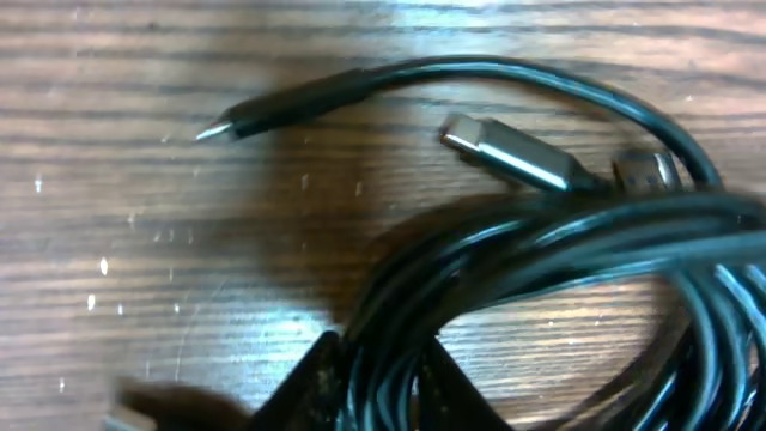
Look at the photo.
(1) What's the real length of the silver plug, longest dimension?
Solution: around 1.5 in
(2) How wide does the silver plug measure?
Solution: around 0.4 in
